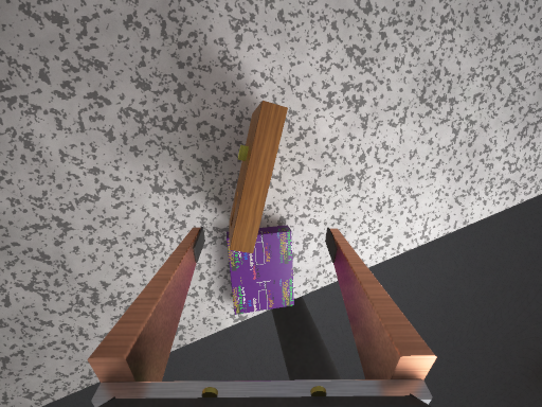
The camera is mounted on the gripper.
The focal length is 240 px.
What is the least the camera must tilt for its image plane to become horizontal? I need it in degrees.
17

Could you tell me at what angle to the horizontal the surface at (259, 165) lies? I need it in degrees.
0

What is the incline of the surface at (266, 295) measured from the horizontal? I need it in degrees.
0

